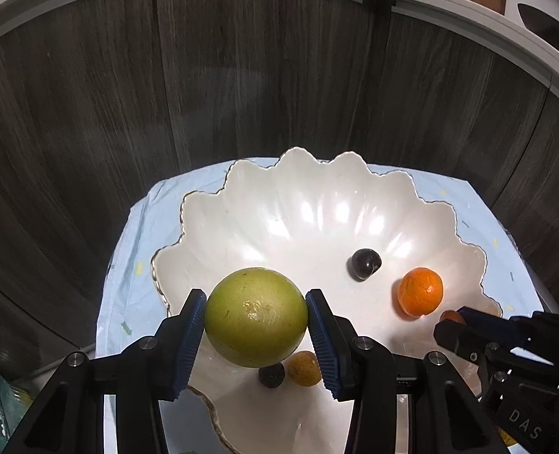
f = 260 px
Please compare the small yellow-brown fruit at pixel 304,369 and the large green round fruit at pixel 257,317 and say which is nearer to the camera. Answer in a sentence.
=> Comparing how far the small yellow-brown fruit at pixel 304,369 and the large green round fruit at pixel 257,317 are from the camera, the nearer is the large green round fruit.
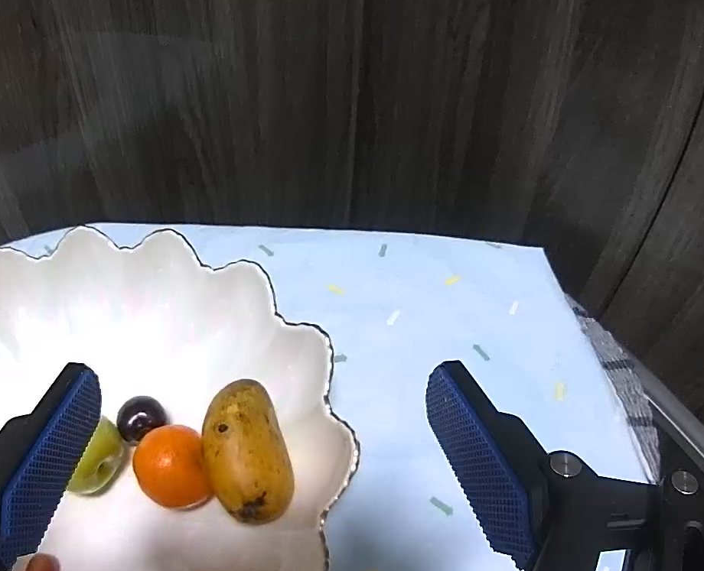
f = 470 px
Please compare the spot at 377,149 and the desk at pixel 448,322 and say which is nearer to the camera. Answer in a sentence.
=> Comparing how far the spot at 377,149 and the desk at pixel 448,322 are from the camera, the nearer is the desk at pixel 448,322.
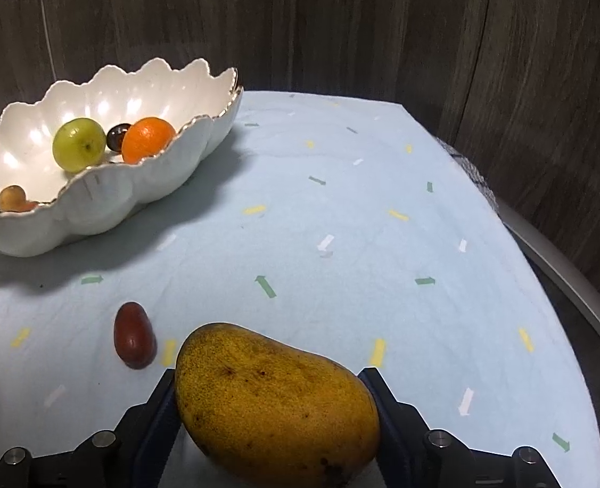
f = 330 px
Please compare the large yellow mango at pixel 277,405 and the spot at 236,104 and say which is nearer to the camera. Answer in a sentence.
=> Comparing how far the large yellow mango at pixel 277,405 and the spot at 236,104 are from the camera, the nearer is the large yellow mango at pixel 277,405.
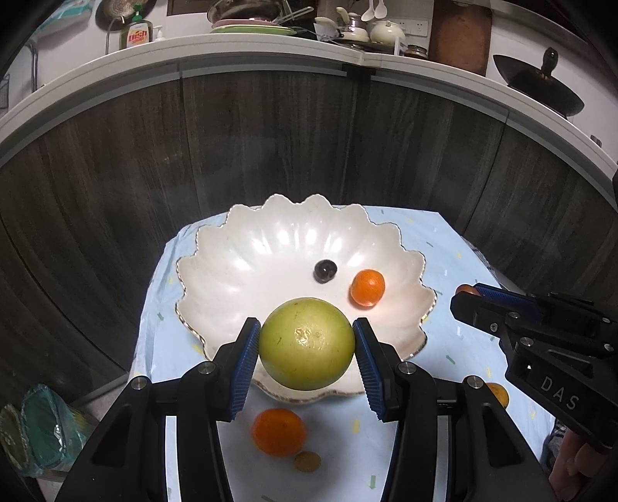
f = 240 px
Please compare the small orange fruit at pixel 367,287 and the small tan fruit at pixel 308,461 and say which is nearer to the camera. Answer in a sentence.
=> Comparing how far the small orange fruit at pixel 367,287 and the small tan fruit at pixel 308,461 are from the camera, the nearer is the small tan fruit.
